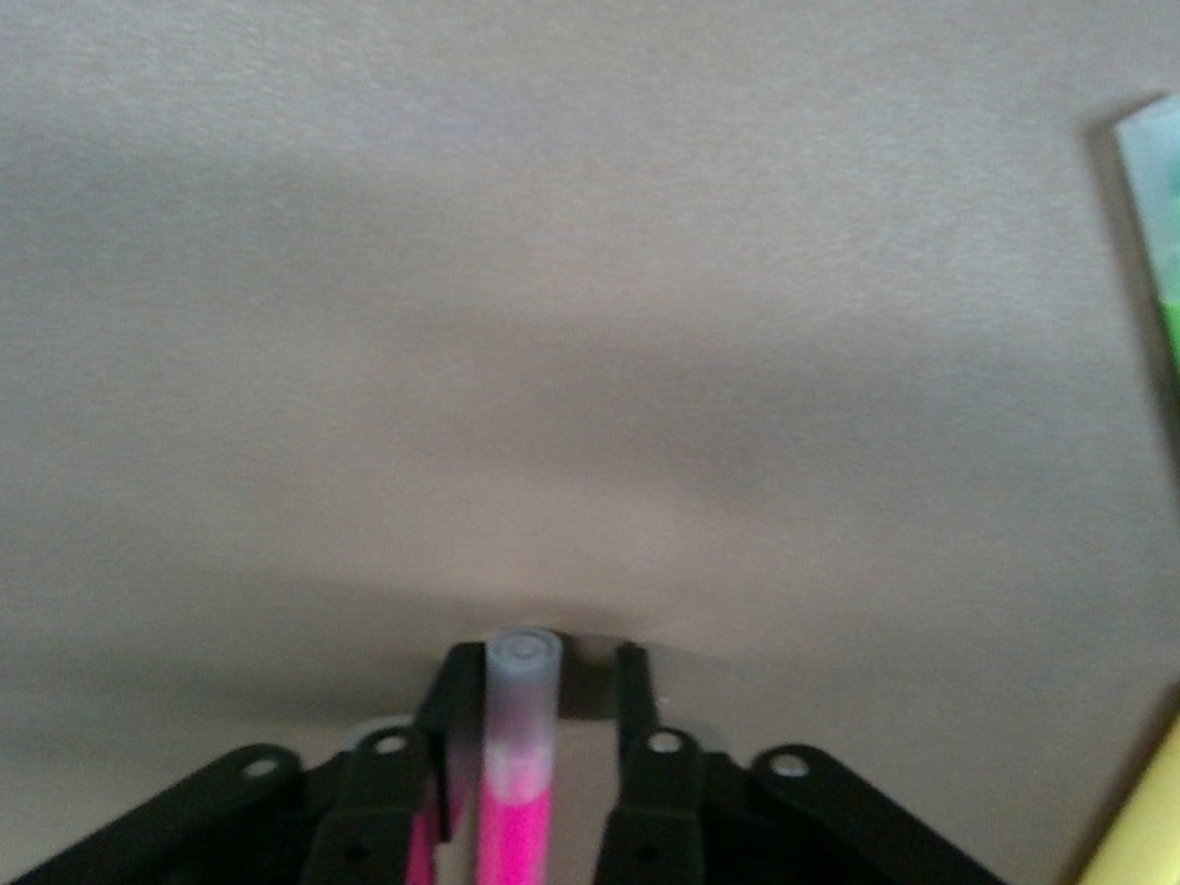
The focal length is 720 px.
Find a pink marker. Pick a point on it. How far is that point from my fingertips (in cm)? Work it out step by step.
Where the fingertips would meet: at (550, 720), depth ≈ 16.4 cm
Pink marker: at (515, 773), depth ≈ 14.4 cm
Ahead = object depth - fingertip depth = 14.4 - 16.4 = -2.0 cm
Right of the fingertips ≈ -0.6 cm
Down from the fingertips ≈ 0.3 cm
Straight-line distance = sqrt(ahead^2 + right^2 + down^2) = sqrt((-2.0)^2 + (-0.6)^2 + 0.3^2) = 2.1 cm
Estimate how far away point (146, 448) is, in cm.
13.8
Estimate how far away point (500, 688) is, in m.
0.140
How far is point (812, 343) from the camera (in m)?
0.137
